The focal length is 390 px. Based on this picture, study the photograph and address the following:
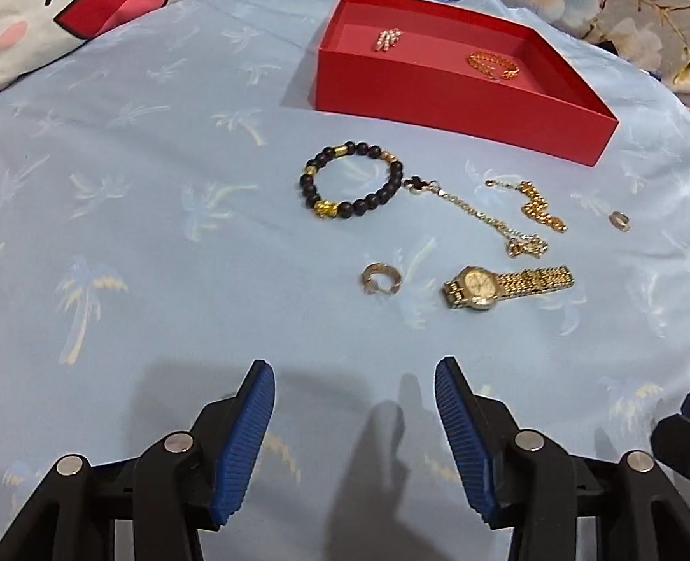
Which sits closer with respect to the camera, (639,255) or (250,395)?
(250,395)

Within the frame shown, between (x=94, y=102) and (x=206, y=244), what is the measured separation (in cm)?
21.1

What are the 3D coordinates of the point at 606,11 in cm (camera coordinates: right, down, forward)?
(43.2, -44.0, 42.1)

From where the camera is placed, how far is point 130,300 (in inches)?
6.12

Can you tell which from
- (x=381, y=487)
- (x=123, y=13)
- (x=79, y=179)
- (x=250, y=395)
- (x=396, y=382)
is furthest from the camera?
(x=123, y=13)

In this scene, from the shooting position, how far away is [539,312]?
176 mm

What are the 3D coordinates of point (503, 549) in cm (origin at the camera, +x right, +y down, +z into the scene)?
(5.7, 9.9, 10.9)

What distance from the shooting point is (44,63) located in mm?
310

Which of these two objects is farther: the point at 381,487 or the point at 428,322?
the point at 428,322

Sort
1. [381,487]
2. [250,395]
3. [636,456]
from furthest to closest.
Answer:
[381,487]
[250,395]
[636,456]

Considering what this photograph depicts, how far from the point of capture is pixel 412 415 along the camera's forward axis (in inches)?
5.56

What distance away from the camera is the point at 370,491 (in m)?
0.122

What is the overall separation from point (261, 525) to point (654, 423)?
18.3 cm

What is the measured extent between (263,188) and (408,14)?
346 millimetres

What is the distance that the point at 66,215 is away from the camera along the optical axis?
0.180 metres

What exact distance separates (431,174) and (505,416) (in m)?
0.178

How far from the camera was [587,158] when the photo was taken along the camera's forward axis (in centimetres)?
27.0

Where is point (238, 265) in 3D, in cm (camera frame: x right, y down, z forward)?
(-4.9, -0.6, 17.4)

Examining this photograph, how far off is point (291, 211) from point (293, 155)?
0.167 ft

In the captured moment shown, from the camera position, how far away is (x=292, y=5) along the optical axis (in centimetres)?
41.1

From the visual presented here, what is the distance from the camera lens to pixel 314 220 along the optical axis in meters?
0.197

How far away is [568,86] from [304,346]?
35.8 centimetres

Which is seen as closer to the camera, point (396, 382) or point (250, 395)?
point (250, 395)
